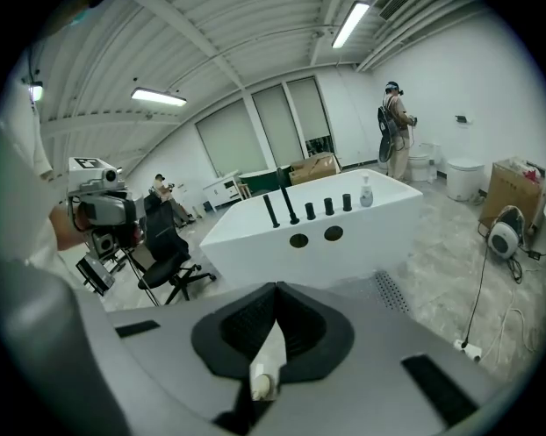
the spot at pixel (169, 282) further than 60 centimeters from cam yes
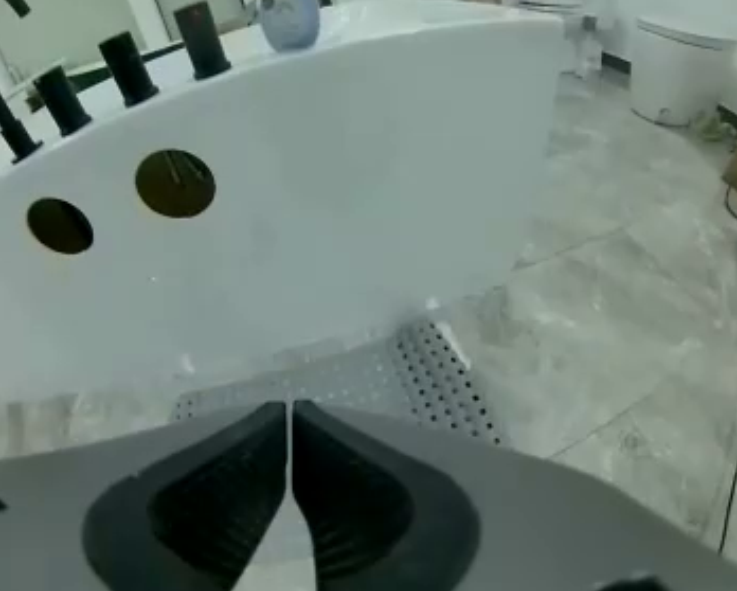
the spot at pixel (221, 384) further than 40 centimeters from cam yes
